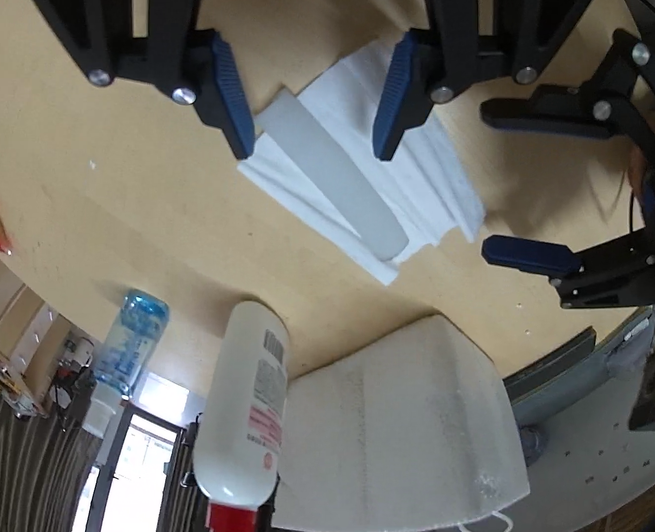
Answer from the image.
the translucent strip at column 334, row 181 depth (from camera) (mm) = 154
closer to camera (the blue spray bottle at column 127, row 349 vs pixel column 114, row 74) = pixel column 114, row 74
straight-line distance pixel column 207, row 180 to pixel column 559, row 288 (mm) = 214
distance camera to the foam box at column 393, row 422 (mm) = 184
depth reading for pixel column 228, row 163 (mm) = 150
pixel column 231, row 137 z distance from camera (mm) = 97
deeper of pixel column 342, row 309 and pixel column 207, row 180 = pixel column 342, row 309
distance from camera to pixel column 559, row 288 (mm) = 137
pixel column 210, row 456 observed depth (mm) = 129
